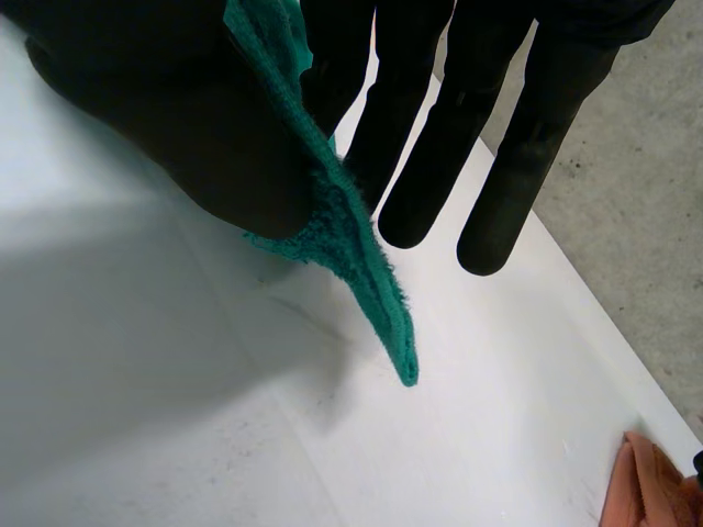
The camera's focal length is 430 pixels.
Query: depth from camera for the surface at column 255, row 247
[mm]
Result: 176
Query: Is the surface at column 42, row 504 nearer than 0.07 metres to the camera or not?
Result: Nope.
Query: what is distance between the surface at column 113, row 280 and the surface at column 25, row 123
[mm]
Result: 60
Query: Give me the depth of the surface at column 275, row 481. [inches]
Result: 5.1
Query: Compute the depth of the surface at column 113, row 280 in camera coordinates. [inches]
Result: 5.1
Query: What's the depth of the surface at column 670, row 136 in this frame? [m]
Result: 0.505
